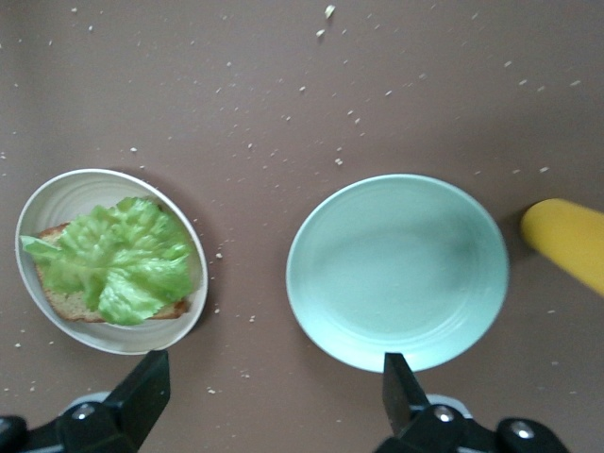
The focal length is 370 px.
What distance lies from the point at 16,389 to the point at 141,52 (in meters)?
0.440

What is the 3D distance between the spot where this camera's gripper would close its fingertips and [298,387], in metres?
0.276

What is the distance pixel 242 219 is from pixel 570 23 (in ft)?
1.045

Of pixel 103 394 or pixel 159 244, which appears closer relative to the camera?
pixel 159 244

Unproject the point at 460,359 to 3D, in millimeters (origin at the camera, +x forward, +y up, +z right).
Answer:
(381, -138, 163)

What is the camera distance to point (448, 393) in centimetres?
39.5

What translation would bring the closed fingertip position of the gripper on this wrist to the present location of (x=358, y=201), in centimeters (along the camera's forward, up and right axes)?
(16.5, 8.4, 5.9)

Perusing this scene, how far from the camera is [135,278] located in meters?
0.351

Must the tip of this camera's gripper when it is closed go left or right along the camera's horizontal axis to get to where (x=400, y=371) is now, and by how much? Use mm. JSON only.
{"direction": "right", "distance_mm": 45}

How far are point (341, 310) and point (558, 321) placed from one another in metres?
0.214

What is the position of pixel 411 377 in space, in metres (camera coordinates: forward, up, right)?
(0.126, -0.052, 0.037)

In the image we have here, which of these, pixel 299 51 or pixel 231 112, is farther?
pixel 231 112

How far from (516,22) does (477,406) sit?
37.6cm

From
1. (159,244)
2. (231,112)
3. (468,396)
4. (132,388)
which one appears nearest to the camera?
(132,388)

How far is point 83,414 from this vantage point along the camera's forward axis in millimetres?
103

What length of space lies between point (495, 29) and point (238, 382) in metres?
0.428

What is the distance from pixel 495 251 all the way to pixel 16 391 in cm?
57.9

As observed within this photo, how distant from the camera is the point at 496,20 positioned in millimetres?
288

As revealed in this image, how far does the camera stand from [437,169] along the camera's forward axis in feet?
1.073

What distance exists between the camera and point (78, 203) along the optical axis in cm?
36.4

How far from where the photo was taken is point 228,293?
0.386m

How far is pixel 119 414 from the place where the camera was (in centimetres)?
11.2

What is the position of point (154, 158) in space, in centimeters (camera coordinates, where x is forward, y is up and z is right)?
(35.1, 6.8, -14.5)

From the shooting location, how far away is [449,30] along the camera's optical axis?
29.4 centimetres

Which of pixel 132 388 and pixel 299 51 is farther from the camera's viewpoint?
pixel 299 51

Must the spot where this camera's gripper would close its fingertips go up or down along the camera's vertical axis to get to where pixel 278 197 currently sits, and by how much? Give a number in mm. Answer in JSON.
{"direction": "up", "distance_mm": 89}

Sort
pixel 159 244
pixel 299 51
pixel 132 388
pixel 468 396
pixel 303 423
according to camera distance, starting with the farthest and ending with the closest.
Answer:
1. pixel 303 423
2. pixel 468 396
3. pixel 159 244
4. pixel 299 51
5. pixel 132 388
